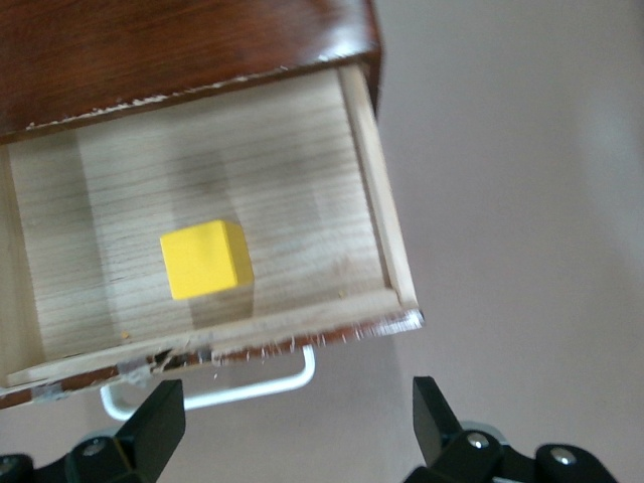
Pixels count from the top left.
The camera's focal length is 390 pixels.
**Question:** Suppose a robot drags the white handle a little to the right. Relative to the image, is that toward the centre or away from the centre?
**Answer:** toward the centre

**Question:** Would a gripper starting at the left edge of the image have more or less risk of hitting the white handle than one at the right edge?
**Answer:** more

